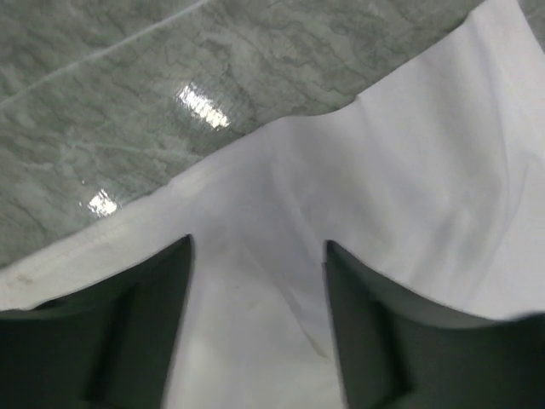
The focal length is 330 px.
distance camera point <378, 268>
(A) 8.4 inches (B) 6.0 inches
(A) 8.4 inches

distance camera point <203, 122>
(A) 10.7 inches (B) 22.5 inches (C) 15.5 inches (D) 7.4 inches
(D) 7.4 inches

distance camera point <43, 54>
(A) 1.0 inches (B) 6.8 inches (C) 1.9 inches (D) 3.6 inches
(B) 6.8 inches

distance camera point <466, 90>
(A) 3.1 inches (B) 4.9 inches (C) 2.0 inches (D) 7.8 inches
(D) 7.8 inches

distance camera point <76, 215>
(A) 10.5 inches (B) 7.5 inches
(B) 7.5 inches

